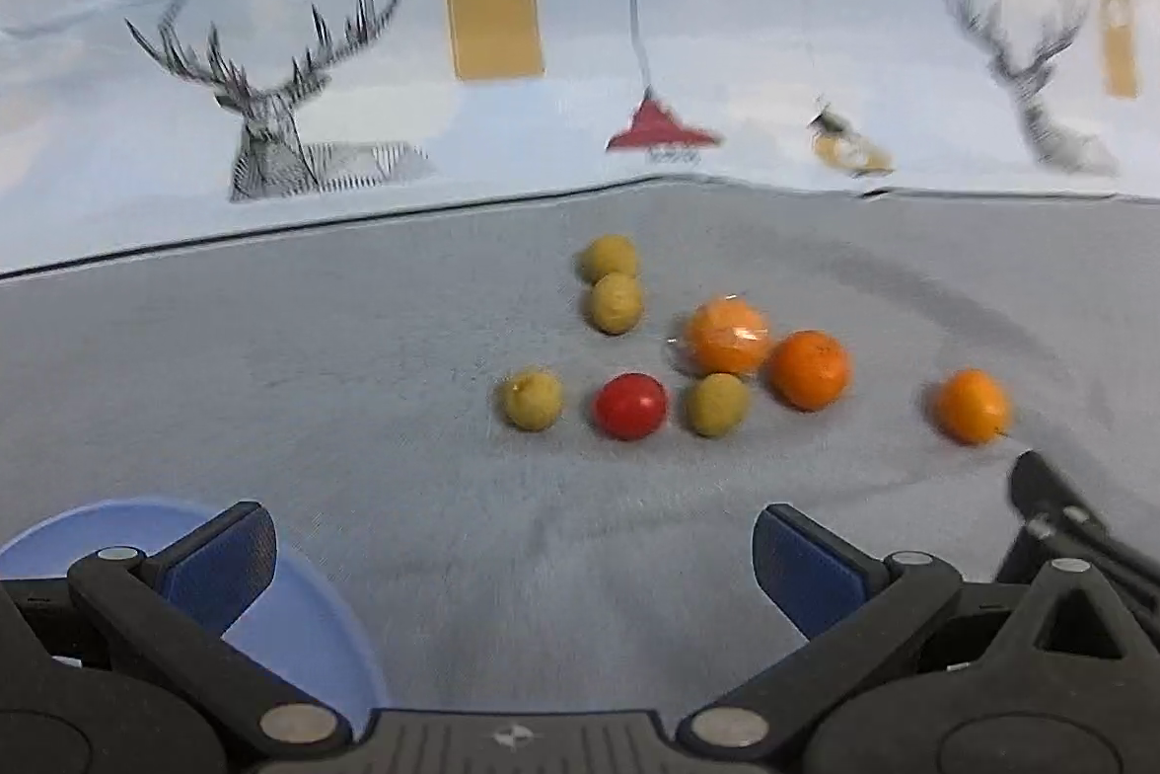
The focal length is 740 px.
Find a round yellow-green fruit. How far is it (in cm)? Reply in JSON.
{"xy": [718, 402], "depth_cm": 31.1}
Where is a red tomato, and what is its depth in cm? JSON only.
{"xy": [630, 406], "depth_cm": 30.6}
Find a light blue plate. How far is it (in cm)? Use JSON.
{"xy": [302, 633], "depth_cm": 24.0}
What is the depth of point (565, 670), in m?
0.25
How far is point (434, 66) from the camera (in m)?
0.46
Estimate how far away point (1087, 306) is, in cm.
37.5
